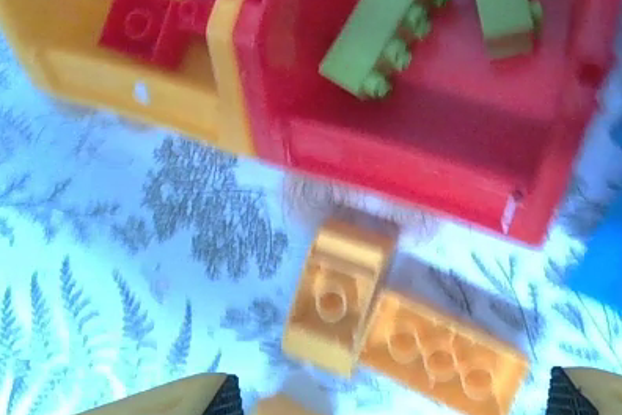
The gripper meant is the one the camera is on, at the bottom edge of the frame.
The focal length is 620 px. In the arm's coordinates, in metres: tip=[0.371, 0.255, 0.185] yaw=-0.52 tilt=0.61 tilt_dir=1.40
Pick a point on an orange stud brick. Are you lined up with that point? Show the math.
Orange stud brick: pixel (437, 354)
Where the gripper would land if lowered straight down: (484, 300)
Gap right in the image ≈ -0.018 m
Gap up in the image ≈ -0.019 m
Image right, in the arm's axes = (cos(yaw), sin(yaw)) = (cos(-0.52), sin(-0.52)) = (0.868, -0.497)
Image up, in the arm's axes = (-sin(yaw), cos(yaw)) = (0.497, 0.868)
Move = gap right × image right + gap up × image up = -0.018 × (0.868, -0.497) + (-0.019) × (0.497, 0.868) = (-0.025, -0.008) m
Target = tip + move = (0.371, 0.255) + (-0.025, -0.008) = (0.346, 0.247) m
Length of the move = √((-0.025)² + (-0.008)²) = 0.026 m
Lined up (within 0.02 m)? 0.026 ≥ 0.02, so no
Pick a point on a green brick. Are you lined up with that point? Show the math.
Green brick: pixel (388, 19)
Where the gripper would land if lowered straight down: (484, 300)
Gap right in the image ≈ -0.031 m
Gap up in the image ≈ 0.112 m
Image right, in the arm's axes = (cos(yaw), sin(yaw)) = (cos(-0.52), sin(-0.52)) = (0.868, -0.497)
Image up, in the arm's axes = (-sin(yaw), cos(yaw)) = (0.497, 0.868)
Move = gap right × image right + gap up × image up = -0.031 × (0.868, -0.497) + 0.112 × (0.497, 0.868) = (0.029, 0.113) m
Target = tip + move = (0.371, 0.255) + (0.029, 0.113) = (0.400, 0.368) m
Length of the move = √(0.029² + 0.113²) = 0.117 m
Lined up (within 0.02 m)? 0.117 ≥ 0.02, so no
